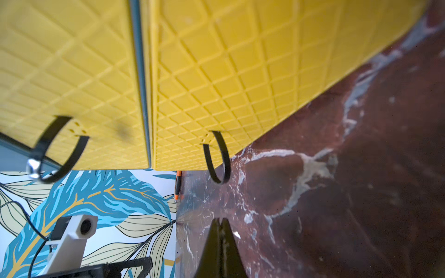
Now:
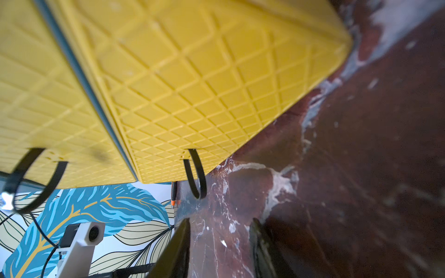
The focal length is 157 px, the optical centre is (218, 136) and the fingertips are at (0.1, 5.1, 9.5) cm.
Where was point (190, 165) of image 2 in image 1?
[209, 150]
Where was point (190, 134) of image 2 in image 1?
[221, 112]
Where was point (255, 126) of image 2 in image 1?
[290, 106]
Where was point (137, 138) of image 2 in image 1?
[166, 113]
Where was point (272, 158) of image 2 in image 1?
[304, 142]
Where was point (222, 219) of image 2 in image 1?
[236, 210]
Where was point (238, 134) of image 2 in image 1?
[268, 116]
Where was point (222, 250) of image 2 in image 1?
[234, 241]
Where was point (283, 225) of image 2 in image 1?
[315, 212]
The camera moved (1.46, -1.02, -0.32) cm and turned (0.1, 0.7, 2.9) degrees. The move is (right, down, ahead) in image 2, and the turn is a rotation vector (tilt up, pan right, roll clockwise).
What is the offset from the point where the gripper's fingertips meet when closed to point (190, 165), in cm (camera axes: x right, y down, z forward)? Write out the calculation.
Match in image 1: (209, 150)
Lens distortion: small
Without the rotation = (209, 150) rotated by (-0.1, -0.7, -2.9) degrees = (208, 151)
Parallax in x = 208 − 190 = 18 px
Pixels from centre = 208 − 218 = -10 px
Depth = (focal length × move right − pixels from centre × move ahead) ÷ parallax = (157 × 1.46 − (-10) × (-0.32)) ÷ 18 = (229.22 − 3.2) ÷ 18 = 226.02 ÷ 18 = 12.6 cm
Right of the camera ≈ -2.3 cm
Down from the camera ≈ 2.1 cm
From the fingertips = (right, down, depth) − fingertips = (-2.3, 2.1, 12.6) − (0.1, 5.1, 9.5) = (-2.4, -3.0, 3.1) cm
If I closed now, would that point be between the fingertips? no
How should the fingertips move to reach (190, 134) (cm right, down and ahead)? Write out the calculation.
Match in image 1: (221, 112)
Lens distortion: small
Without the rotation = (221, 112) rotated by (-0.1, -0.7, -2.9) degrees = (218, 112)
Parallax in x = 218 − 190 = 28 px
Pixels from centre = 218 − 218 = 0 px
Depth = (focal length × move right − pixels from centre × move ahead) ÷ parallax = (157 × 1.46 − 0 × (-0.32)) ÷ 28 = (229.22 − 0) ÷ 28 = 229.22 ÷ 28 = 8.2 cm
Right of the camera = (x − centre x) × depth ÷ focal length = (190 − 218) × 8.2 ÷ 157 = -1.5 cm
Down from the camera = (y − centre y) × depth ÷ focal length = (134 − 136) × 8.2 ÷ 157 = -0.1 cm
From the fingertips = (right, down, depth) − fingertips = (-1.5, -0.1, 8.2) − (0.1, 5.1, 9.5) = (-1.6, -5.2, -1.3) cm
If I closed now, would that point be between the fingertips? no
